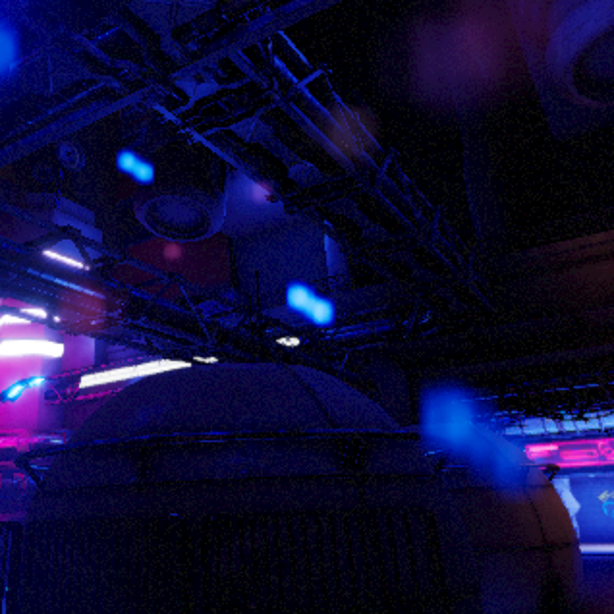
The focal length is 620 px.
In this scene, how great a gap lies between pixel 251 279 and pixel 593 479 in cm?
2880

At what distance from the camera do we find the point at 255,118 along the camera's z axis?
13.4 metres

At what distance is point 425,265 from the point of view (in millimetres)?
25060

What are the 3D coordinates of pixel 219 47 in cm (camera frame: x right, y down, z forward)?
(-116, -345, 772)

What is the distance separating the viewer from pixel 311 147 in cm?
1568

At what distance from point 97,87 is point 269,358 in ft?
63.2

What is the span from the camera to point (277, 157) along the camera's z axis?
1520 cm

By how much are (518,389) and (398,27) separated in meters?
35.3

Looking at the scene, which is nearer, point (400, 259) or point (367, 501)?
point (367, 501)

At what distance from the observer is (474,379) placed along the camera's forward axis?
3760cm

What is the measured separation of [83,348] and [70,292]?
99.2 feet

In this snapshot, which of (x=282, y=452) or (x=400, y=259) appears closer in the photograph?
(x=282, y=452)

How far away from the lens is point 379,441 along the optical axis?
986 cm

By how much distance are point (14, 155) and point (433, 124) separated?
47.2 meters

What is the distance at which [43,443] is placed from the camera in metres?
39.7

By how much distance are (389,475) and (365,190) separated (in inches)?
379

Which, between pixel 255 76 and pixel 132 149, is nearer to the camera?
pixel 255 76

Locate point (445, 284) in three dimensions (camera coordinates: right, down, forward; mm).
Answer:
(5310, -1076, 25987)

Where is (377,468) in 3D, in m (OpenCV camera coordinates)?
(0.90, 2.20, 9.36)

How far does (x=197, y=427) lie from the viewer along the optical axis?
8.98 meters

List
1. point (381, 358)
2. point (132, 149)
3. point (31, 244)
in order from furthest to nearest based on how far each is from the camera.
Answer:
point (132, 149) → point (381, 358) → point (31, 244)

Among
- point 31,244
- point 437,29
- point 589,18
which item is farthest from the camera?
point 437,29

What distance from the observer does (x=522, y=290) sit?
34.5m
